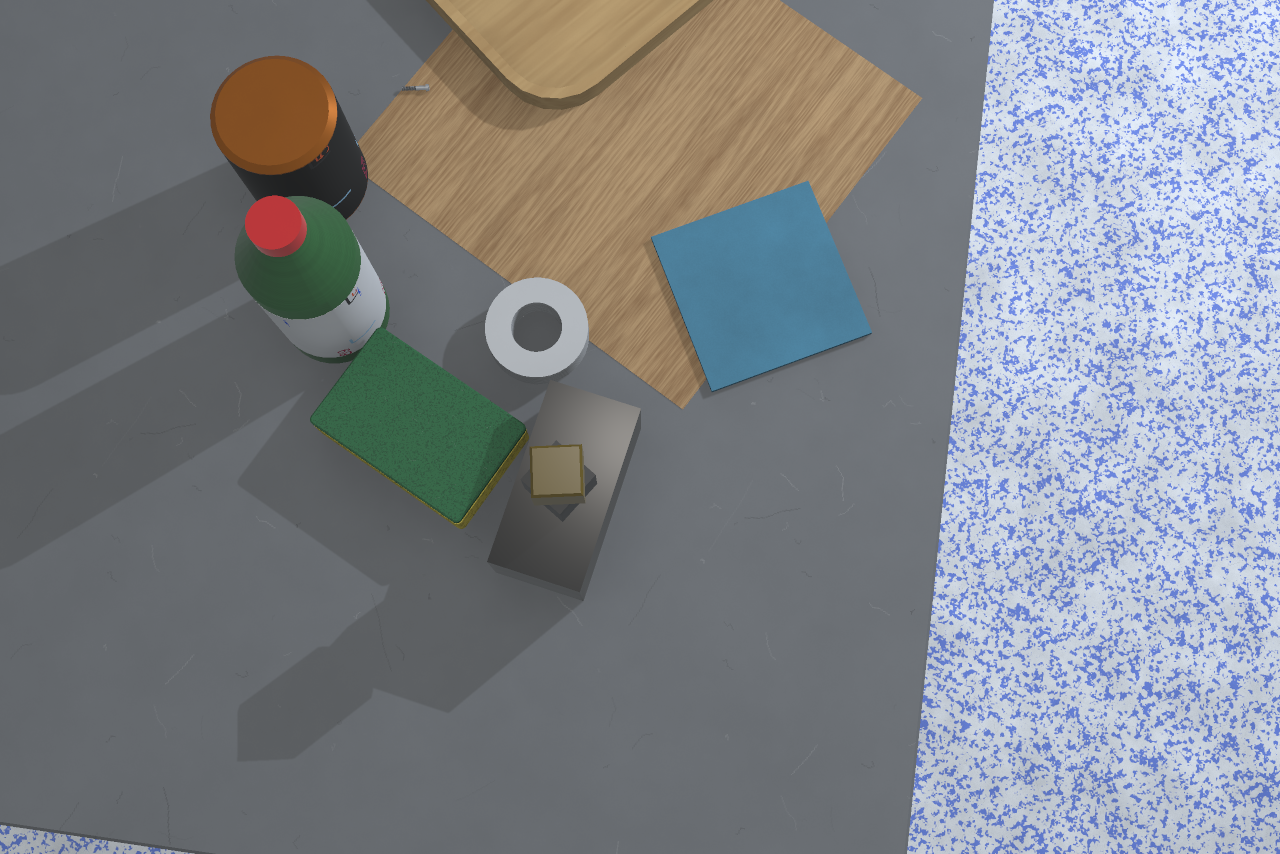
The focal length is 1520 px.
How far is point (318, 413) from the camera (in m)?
0.925
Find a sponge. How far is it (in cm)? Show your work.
Location: (420, 427)
Opposite edges: (343, 373), (498, 481)
Size in pixels = √((498 - 343)² + (481 - 373)²) = 189 px
Physical size ≈ 11.7 cm
Depth = focal length × physical size / size in pixels = 1520 × 11.7 / 189 = 94.1 cm
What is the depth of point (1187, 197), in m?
1.706
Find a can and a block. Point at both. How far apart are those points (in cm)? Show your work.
Can: at (288, 134), depth ≈ 87.8 cm
Block: at (582, 534), depth ≈ 88.5 cm
Difference in the image plane ≈ 28.7 cm
Depth difference = 88.5 - 87.8 = 0.7 cm
Total distance = √(difference in the image plane² + depth difference²) = √(28.7² + 0.7²) = 28.7 cm
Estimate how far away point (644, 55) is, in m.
1.003
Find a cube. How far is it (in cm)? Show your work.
Location: (557, 474)
Opposite edges: (556, 445), (558, 503)
Size in pixels = √((558 - 556)² + (503 - 445)²) = 58 px
Physical size ≈ 3.2 cm
Depth = focal length × physical size / size in pixels = 1520 × 3.2 / 58 = 83.9 cm
